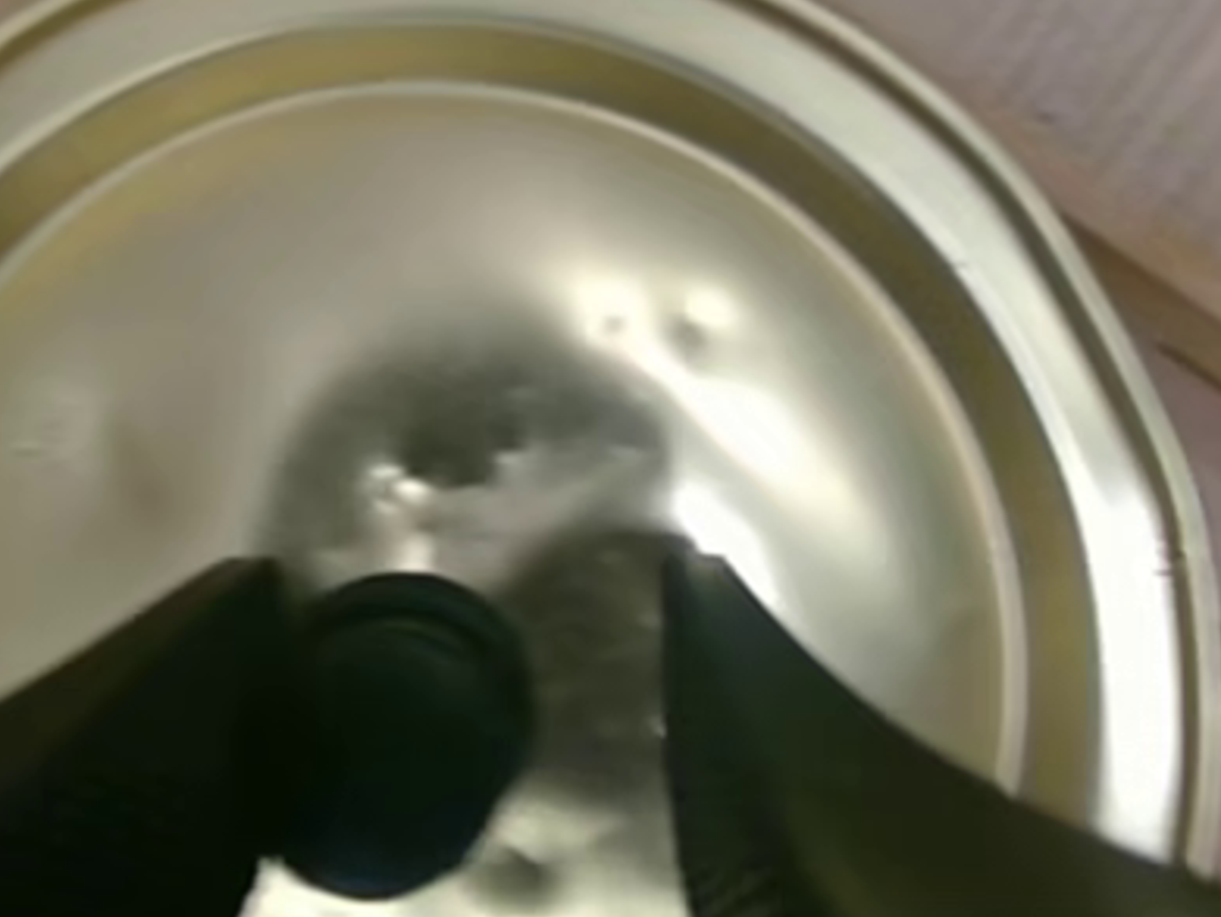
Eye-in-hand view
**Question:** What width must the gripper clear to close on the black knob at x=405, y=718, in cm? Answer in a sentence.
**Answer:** From the image, the width of the black knob at x=405, y=718 is estimated at 2.4 centimetres.

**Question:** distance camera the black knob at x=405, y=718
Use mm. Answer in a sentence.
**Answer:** Seen from the camera, the black knob at x=405, y=718 lies at a depth of 118 millimetres.

